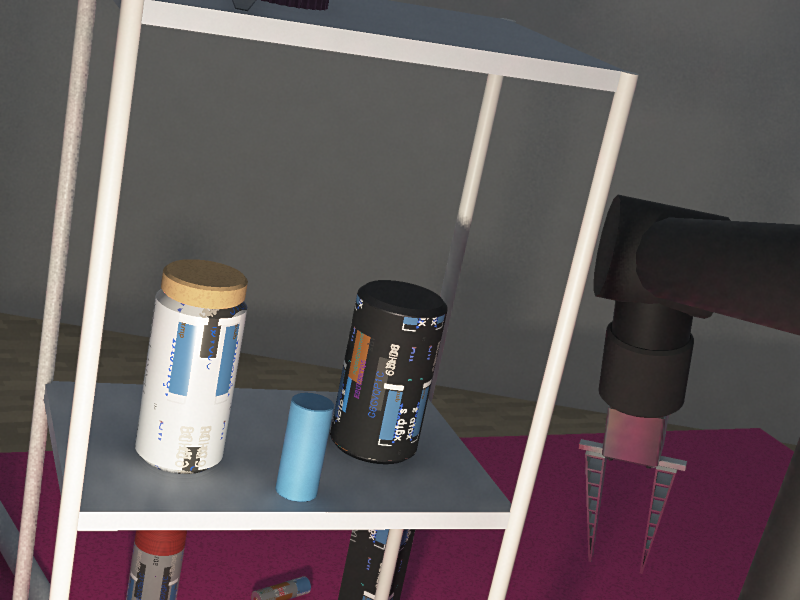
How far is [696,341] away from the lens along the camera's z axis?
3583mm

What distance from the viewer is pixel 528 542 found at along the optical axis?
1.542 meters

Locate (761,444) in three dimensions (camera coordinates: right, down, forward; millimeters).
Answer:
(568, 227, 1988)

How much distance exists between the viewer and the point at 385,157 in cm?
337.5

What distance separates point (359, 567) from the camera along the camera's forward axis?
1.174 meters

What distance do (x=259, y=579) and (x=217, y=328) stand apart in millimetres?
606

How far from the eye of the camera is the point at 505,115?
334.9cm

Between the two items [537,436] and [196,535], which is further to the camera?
[196,535]

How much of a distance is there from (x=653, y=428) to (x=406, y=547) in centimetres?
25.8

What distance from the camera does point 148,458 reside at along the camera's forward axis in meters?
0.846

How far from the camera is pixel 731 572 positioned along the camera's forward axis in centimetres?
157.1

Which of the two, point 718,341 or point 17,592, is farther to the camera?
point 718,341

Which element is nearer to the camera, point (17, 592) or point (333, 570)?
point (17, 592)

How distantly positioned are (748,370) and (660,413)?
266.4cm

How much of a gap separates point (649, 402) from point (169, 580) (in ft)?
1.591

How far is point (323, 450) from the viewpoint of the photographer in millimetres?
841

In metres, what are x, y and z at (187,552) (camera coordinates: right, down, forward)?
(-0.230, 0.274, 1.373)
